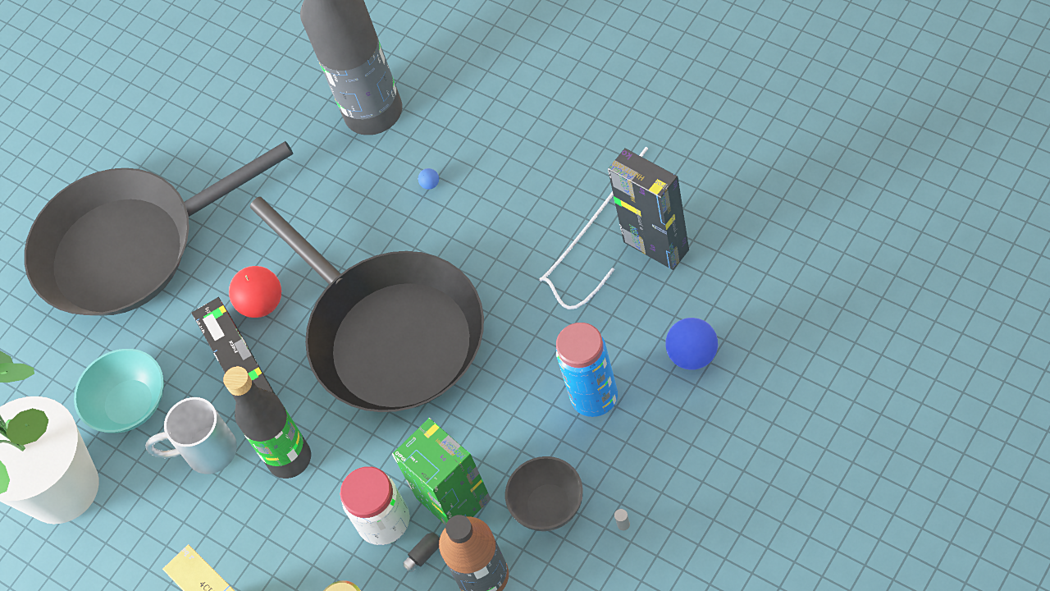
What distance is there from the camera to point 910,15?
8.111 ft

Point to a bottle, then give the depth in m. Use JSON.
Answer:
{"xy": [267, 426], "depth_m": 2.149}

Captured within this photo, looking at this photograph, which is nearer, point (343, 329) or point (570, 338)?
point (570, 338)

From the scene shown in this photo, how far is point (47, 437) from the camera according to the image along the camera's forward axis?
7.239 ft

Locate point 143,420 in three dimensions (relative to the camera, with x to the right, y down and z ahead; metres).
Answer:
(-0.501, 0.164, 2.304)

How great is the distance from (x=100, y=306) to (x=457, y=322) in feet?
1.682

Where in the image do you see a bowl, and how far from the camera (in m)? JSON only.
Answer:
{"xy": [544, 493], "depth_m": 2.197}

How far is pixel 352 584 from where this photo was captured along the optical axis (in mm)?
2041

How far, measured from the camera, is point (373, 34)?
238.2cm

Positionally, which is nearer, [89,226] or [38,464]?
[38,464]

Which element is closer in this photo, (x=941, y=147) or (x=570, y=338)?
(x=570, y=338)

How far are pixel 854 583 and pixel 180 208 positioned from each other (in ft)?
3.492

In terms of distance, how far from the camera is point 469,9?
102.55 inches

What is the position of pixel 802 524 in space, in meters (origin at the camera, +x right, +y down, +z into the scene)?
(0.337, 0.277, 2.128)

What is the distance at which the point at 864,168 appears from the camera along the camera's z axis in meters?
2.360

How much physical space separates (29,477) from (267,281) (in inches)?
15.93

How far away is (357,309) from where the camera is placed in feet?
7.789

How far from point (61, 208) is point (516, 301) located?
684 millimetres

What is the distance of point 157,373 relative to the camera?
2348 millimetres
